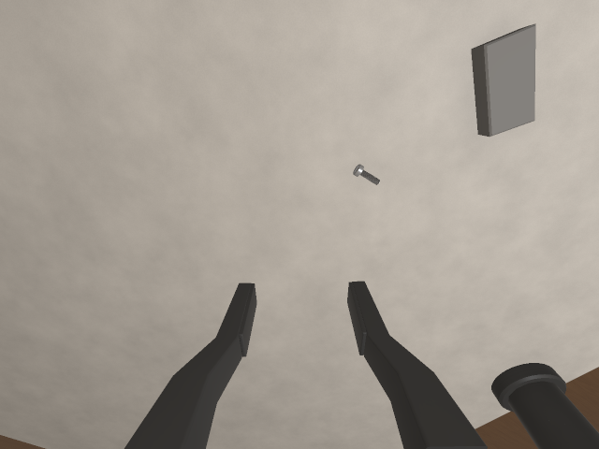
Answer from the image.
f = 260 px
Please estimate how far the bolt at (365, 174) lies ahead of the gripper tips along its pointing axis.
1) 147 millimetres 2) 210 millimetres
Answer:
1
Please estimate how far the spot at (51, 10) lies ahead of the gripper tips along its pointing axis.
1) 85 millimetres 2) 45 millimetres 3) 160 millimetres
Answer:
3
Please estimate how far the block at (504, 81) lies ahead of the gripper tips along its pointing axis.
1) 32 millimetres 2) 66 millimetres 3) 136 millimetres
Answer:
3
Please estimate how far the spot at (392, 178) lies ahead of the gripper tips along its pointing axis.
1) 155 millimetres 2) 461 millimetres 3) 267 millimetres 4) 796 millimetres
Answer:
1
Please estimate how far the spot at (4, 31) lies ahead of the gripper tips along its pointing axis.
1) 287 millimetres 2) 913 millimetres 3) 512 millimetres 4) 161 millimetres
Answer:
4
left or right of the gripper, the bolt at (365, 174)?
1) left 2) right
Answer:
2
